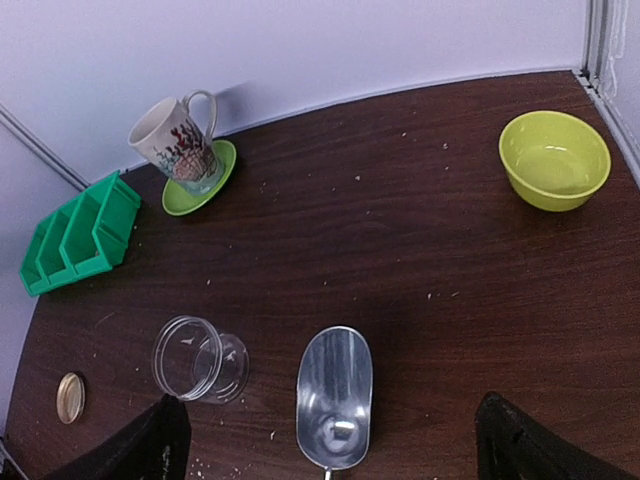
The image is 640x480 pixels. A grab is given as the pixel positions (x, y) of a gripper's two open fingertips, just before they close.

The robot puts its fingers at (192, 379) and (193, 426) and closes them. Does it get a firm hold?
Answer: Yes

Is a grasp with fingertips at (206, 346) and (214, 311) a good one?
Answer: Yes

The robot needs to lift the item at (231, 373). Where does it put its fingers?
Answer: [[170, 360], [234, 336]]

